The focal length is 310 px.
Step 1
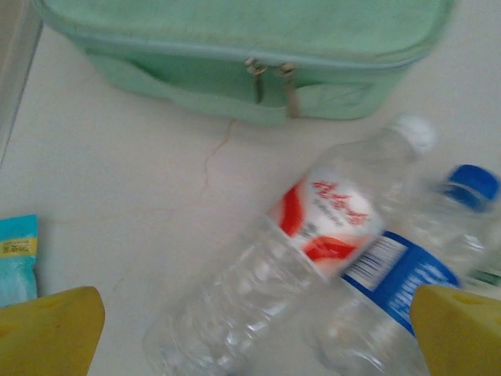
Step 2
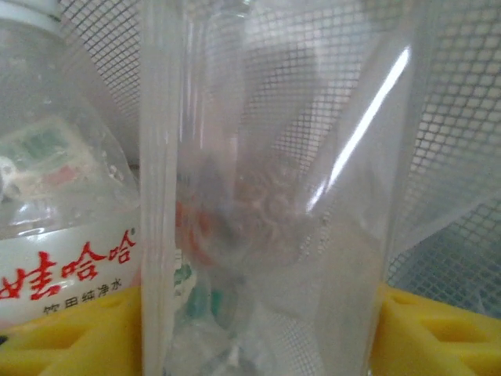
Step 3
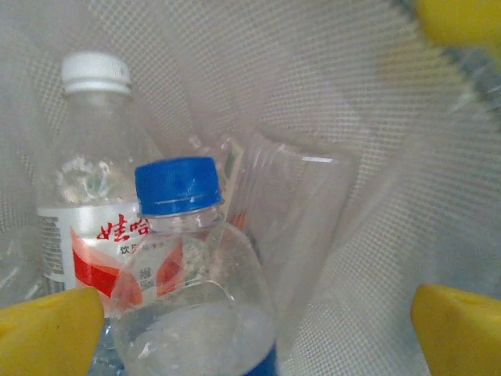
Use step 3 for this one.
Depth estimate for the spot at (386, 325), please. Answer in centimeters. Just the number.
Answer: 15.8
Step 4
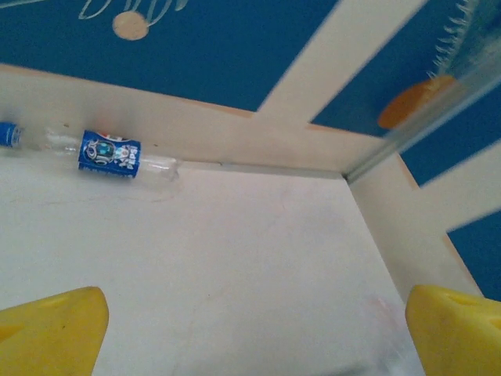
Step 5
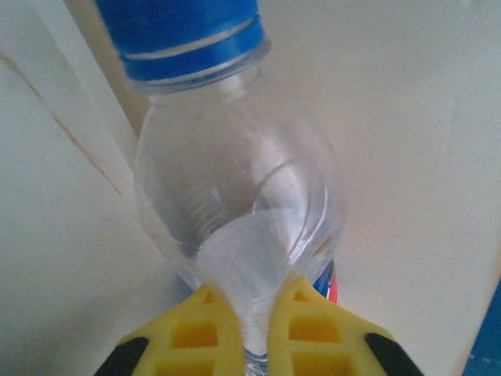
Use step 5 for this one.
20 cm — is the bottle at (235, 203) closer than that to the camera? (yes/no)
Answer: yes
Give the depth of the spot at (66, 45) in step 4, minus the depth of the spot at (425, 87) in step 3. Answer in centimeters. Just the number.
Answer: 21.2
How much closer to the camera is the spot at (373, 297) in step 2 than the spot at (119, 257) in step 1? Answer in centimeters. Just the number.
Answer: 15.2
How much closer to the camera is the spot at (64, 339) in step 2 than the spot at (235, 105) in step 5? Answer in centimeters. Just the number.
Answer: 2.6
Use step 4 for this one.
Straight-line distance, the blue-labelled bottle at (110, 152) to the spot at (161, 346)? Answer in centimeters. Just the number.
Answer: 26.5
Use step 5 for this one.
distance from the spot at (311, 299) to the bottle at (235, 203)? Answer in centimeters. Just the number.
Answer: 3.5
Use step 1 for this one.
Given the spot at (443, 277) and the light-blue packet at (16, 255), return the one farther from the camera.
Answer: light-blue packet at (16, 255)
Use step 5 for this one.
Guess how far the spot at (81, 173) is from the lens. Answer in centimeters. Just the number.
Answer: 8.3
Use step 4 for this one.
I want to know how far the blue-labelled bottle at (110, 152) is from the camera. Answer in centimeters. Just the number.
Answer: 42.8
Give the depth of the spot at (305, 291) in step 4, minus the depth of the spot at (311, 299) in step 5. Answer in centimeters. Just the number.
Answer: 46.5
